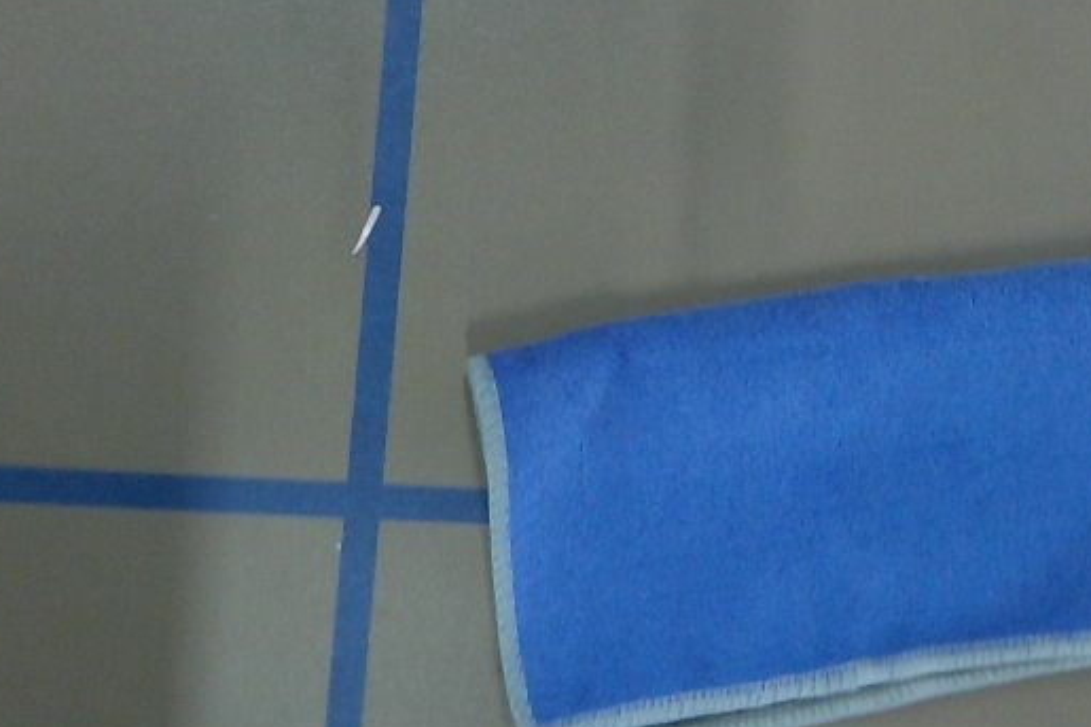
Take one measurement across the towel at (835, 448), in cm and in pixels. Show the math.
Physical size: about 12.3 cm
Opposite edges: (811, 294), (877, 708)
Apparent size = sqrt((877 - 811)^2 + (708 - 294)^2) = 419 px
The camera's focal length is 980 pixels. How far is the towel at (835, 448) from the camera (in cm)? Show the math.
Distance from the camera = focal length * physical size / apparent size = 980 * 12.3 / 419 = 28.8 cm
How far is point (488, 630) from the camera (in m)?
0.279
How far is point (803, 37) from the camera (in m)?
0.289
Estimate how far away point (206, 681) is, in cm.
26.9
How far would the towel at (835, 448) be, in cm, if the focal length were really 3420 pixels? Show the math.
Distance from the camera = focal length * physical size / apparent size = 3420 * 12.3 / 419 = 100.4 cm
